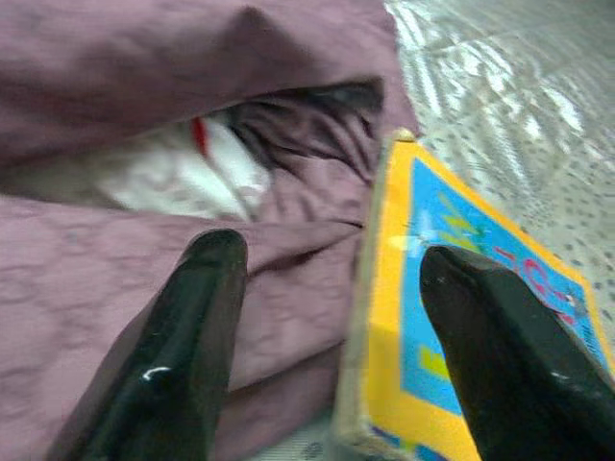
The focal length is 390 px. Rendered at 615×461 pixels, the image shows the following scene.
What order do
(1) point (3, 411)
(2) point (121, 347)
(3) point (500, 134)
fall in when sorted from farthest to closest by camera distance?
(3) point (500, 134) → (1) point (3, 411) → (2) point (121, 347)

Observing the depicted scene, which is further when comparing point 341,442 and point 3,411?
point 341,442

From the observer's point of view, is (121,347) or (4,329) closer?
(121,347)

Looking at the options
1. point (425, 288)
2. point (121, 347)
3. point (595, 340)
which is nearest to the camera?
point (121, 347)

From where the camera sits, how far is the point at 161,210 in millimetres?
150

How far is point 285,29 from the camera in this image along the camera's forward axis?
5.75 inches

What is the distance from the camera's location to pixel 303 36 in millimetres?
152

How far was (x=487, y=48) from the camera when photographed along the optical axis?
525 mm

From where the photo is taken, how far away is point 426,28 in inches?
19.16

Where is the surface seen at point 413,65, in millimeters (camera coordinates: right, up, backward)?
(108, 173, -407)

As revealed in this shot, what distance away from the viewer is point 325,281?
14.8 centimetres

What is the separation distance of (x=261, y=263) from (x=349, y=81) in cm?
9.2

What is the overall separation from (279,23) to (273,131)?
0.161ft

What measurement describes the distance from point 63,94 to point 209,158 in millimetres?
63

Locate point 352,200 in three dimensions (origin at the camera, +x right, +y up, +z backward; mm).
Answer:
(19, 14, -183)

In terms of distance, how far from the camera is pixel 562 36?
0.737 meters

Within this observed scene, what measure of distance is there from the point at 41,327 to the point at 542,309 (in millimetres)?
106

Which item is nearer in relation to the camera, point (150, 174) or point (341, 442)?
point (341, 442)

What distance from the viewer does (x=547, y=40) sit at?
2.188 ft

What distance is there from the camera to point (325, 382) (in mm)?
137

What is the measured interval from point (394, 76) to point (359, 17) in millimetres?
83

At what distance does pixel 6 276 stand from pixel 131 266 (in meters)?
0.028

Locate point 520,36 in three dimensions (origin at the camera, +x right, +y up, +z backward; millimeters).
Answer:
(338, 314, -622)
